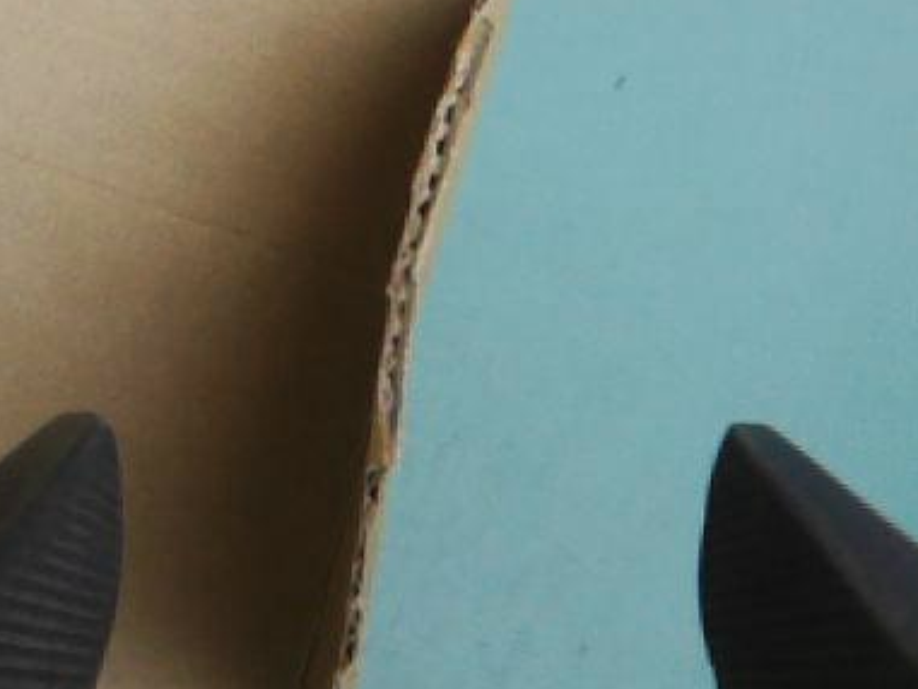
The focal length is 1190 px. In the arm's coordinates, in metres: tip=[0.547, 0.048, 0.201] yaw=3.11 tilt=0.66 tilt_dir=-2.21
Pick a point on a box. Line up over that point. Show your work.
Box: pixel (59, 71)
Spot straight below the gripper: (164, 447)
Gap right in the picture ≈ -0.024 m
Gap up in the picture ≈ 0.068 m
Picture right, in the arm's axes = (cos(yaw), sin(yaw)) = (cos(3.11), sin(3.11)) = (-1.000, 0.032)
Picture up, in the arm's axes = (-sin(yaw), cos(yaw)) = (-0.032, -1.000)
Move = gap right × picture right + gap up × picture up = -0.024 × (-1.000, 0.032) + 0.068 × (-0.032, -1.000) = (0.022, -0.069) m
Goal = tip + move = (0.547, 0.048) + (0.022, -0.069) = (0.569, -0.021) m
Distance to move = √(0.022² + (-0.069)²) = 0.072 m
Already lined up (within 0.02 m)? 0.072 ≥ 0.02, so no
